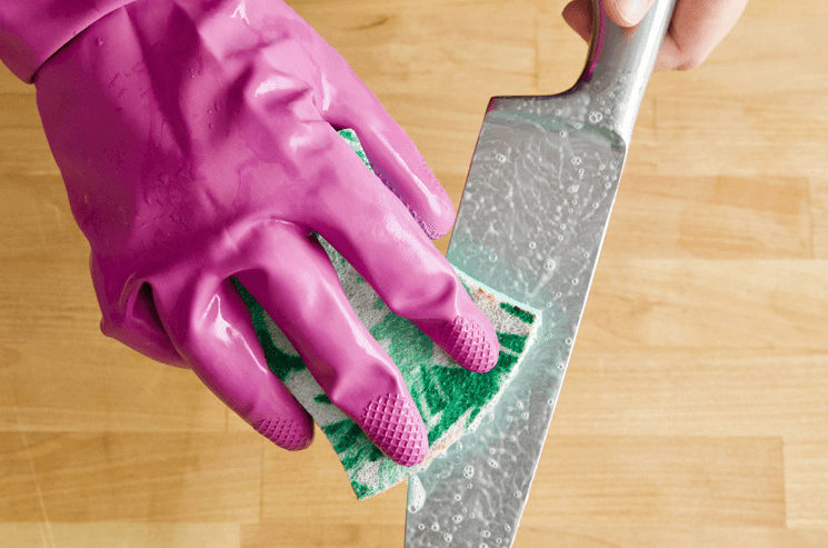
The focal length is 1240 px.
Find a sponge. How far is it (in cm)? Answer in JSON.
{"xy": [416, 364], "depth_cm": 43.3}
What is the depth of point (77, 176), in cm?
42.2
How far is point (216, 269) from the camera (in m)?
0.403
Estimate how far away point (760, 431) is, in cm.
55.4
